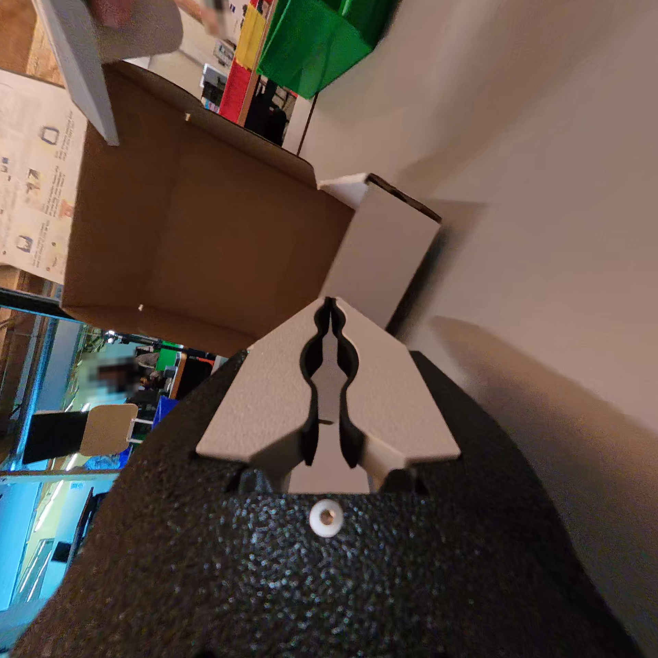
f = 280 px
Is the surface at (475, 262) nearer than 200 millimeters to the camera or not?
=> Yes
From where this photo was taken, how far away is the surface at (73, 423) (mm)?
=> 1554 millimeters
What's the distance to the surface at (417, 37) from the camera position (mm)?
=> 257 millimeters
I'm trying to tell which is farther from the camera, the surface at (330, 352) or the surface at (379, 74).
=> The surface at (379, 74)
How far does the camera sit from the surface at (360, 131) (mm)?
=> 313 millimeters
Need depth of the surface at (635, 464) from the camera. Answer in mm.
=> 86 millimeters
Distance, the surface at (635, 464) to the surface at (73, 423) (mm)?
=> 2179 millimeters
